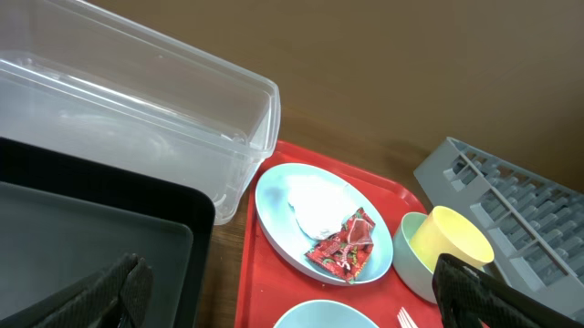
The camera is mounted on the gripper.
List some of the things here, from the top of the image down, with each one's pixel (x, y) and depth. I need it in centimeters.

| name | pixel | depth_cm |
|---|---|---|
| clear plastic bin | [79, 78] | 38.4 |
| white crumpled tissue | [320, 206] | 40.1 |
| black tray | [64, 219] | 24.1 |
| light blue plate | [278, 222] | 34.3 |
| gray dish rack | [533, 224] | 55.3 |
| yellow cup | [444, 230] | 31.9 |
| red snack wrapper | [346, 252] | 32.8 |
| light green cup | [411, 271] | 33.9 |
| red tray | [268, 287] | 27.5 |

